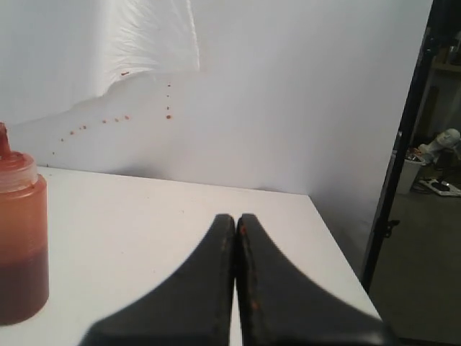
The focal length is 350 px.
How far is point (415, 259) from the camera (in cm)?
229.0
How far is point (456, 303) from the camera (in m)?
1.929
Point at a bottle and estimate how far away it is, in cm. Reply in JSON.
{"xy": [21, 238], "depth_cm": 35.2}
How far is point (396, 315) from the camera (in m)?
1.758
